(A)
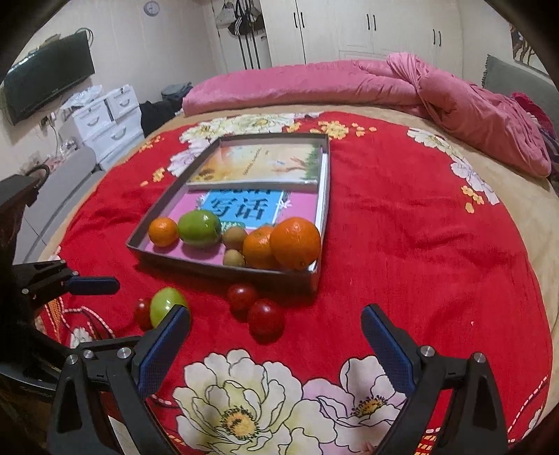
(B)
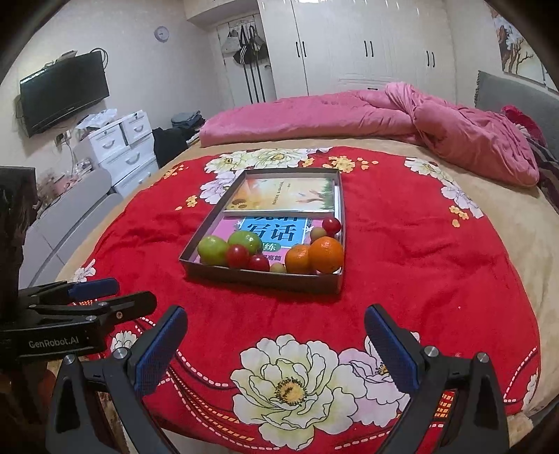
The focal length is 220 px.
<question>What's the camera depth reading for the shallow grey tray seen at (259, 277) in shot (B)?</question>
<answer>about 26.0 cm</answer>
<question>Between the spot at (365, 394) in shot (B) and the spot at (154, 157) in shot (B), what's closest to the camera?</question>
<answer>the spot at (365, 394) in shot (B)</answer>
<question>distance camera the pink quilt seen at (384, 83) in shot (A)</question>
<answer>about 50.8 cm</answer>
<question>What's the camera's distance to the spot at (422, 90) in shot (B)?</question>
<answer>about 161.7 cm</answer>
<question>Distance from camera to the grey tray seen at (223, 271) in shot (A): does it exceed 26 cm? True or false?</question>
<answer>false</answer>
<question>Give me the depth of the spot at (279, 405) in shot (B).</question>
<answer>about 16.5 cm</answer>
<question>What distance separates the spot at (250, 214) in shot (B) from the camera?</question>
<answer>about 38.8 cm</answer>
